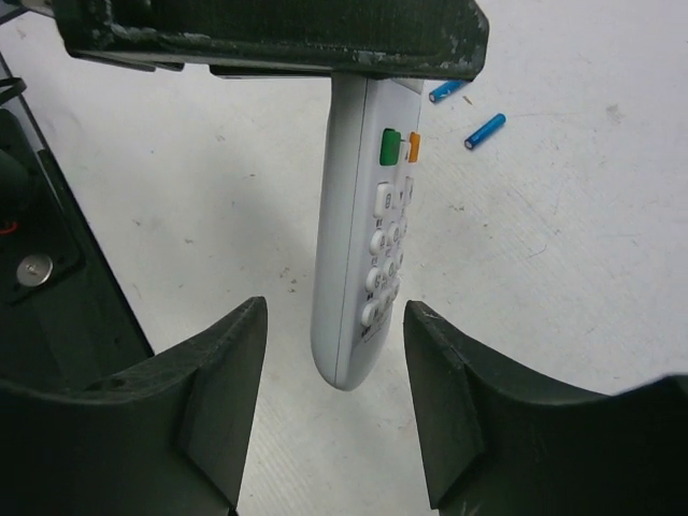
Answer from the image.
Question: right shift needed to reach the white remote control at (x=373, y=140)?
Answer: yes

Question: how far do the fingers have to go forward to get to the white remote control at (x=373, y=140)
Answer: It's 0.3 in.

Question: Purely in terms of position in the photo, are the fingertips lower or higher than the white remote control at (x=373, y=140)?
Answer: In the photo, the fingertips appear lower than the white remote control at (x=373, y=140).

